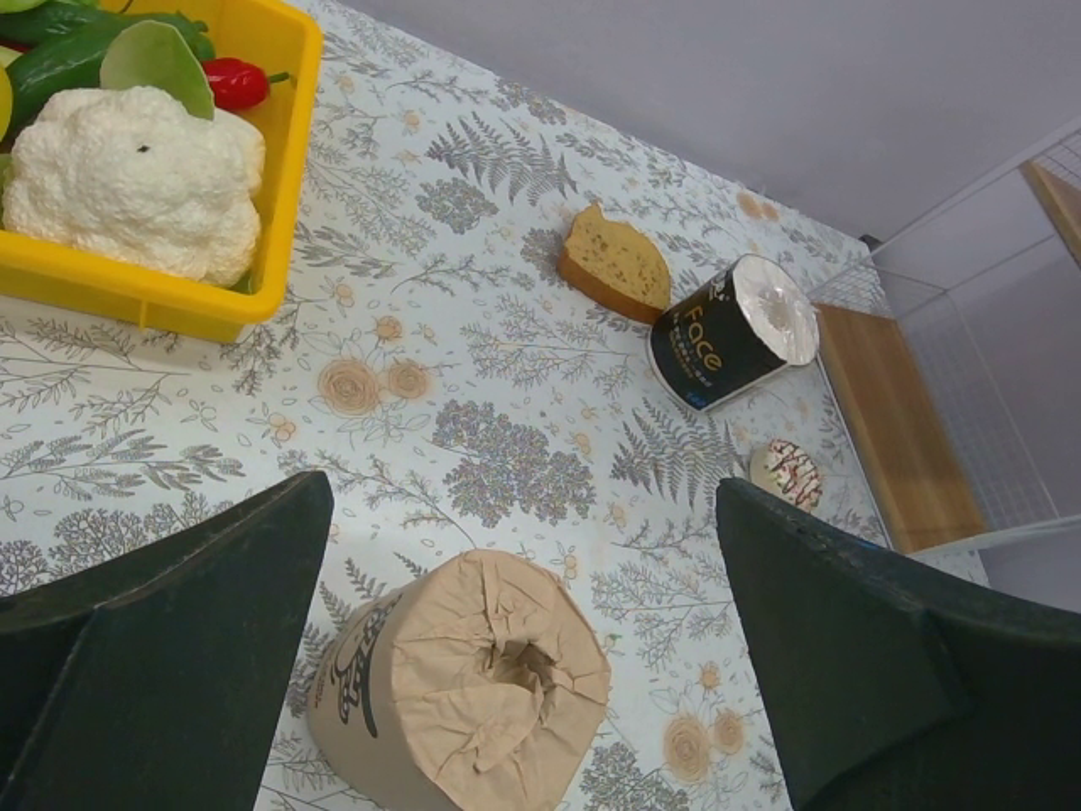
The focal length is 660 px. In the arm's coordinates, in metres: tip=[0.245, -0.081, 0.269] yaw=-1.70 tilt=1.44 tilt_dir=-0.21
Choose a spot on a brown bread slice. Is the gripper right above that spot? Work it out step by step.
Brown bread slice: pixel (610, 261)
Going straight down, the gripper lands at: (263, 660)
Offset right in the picture: about 0.209 m
Offset up in the picture: about 0.341 m
Picture right, in the arm's axes = (cos(yaw), sin(yaw)) = (cos(-1.70), sin(-1.70)) = (-0.129, -0.992)
Picture up, in the arm's axes = (-sin(yaw), cos(yaw)) = (0.992, -0.129)
Move = offset right * picture right + offset up * picture up = 0.209 * (-0.129, -0.992) + 0.341 * (0.992, -0.129) = (0.311, -0.251) m
Target = tip + move = (0.245, -0.081) + (0.311, -0.251) = (0.556, -0.332) m
Length of the move = sqrt(0.311^2 + (-0.251)^2) = 0.400 m
Lined up (within 0.02 m)? 0.400 >= 0.02, so no
